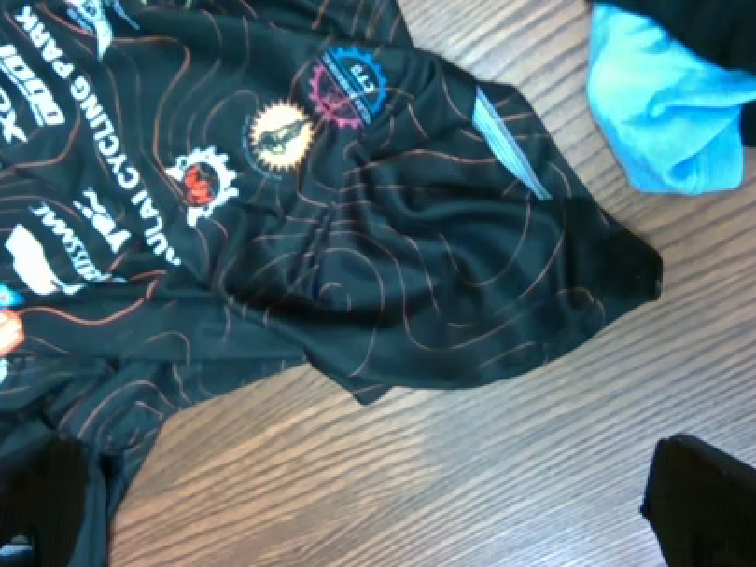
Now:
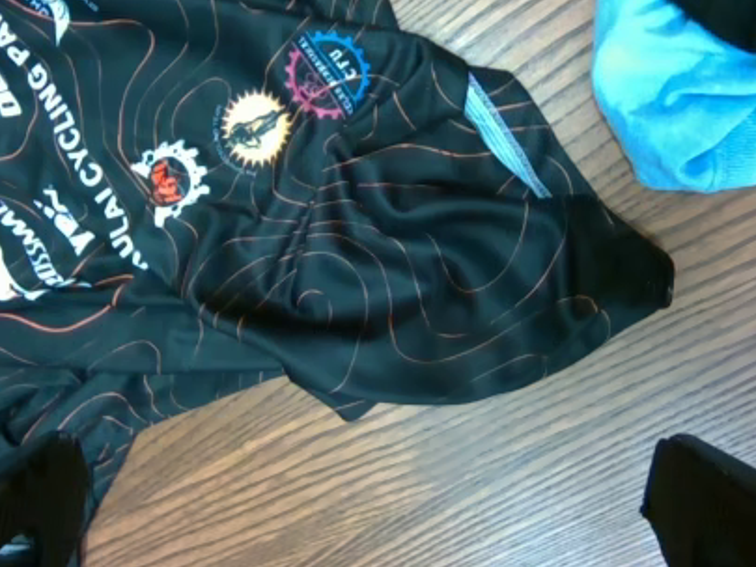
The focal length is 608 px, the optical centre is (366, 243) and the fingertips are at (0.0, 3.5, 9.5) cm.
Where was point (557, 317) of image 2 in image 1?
[556, 307]
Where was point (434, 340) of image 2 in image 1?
[444, 329]
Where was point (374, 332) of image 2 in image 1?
[389, 322]
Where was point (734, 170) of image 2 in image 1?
[715, 174]
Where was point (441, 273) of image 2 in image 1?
[451, 267]
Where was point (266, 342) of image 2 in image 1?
[291, 330]
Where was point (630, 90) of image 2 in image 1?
[621, 102]
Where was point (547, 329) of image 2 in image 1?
[548, 318]
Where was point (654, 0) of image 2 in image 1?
[642, 23]
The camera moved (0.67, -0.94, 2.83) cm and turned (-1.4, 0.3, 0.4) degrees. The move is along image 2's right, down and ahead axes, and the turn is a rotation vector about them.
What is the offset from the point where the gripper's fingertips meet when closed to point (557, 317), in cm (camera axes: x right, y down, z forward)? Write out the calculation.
Match in image 1: (556, 307)
Lens distortion: small
With the camera's turn undone = (556, 307) rotated by (1.4, -0.3, -0.4) degrees = (552, 291)
Disparity in y = 291 - 317 = -26 px
Pixels from centre = 291 - 243 = 48 px
Depth = (focal length × move down - pixels from centre × move ahead) / disparity = (608 × (-0.94) - 48 × 2.83) / (-26) = (-571.52 - 135.84) / (-26) = -707.36 / (-26) = 27.2 cm
Right of the camera = (x - centre x) × depth / focal length = (557 - 366) × 27.2 / 608 = 8.5 cm
Down from the camera = (y - centre y) × depth / focal length = (317 - 243) × 27.2 / 608 = 3.3 cm
Offset = (right, down, depth) - fingertips = (8.5, 3.3, 27.2) - (0.0, 3.5, 9.5) = (8.5, -0.2, 17.7) cm
Would the fingertips close on that exact spot? no
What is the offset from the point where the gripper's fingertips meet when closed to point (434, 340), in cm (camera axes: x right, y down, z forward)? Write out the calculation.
Match in image 1: (444, 329)
Lens distortion: small
With the camera's turn undone = (444, 329) rotated by (1.4, -0.3, -0.4) degrees = (441, 313)
Disparity in y = 313 - 340 = -27 px
Pixels from centre = 313 - 243 = 70 px
Depth = (focal length × move down - pixels from centre × move ahead) / disparity = (608 × (-0.94) - 70 × 2.83) / (-27) = (-571.52 - 198.1) / (-27) = -769.62 / (-27) = 28.5 cm
Right of the camera = (x - centre x) × depth / focal length = (434 - 366) × 28.5 / 608 = 3.2 cm
Down from the camera = (y - centre y) × depth / focal length = (340 - 243) × 28.5 / 608 = 4.5 cm
Offset = (right, down, depth) - fingertips = (3.2, 4.5, 28.5) - (0.0, 3.5, 9.5) = (3.2, 1.0, 19.0) cm
Would the fingertips close on that exact spot? no
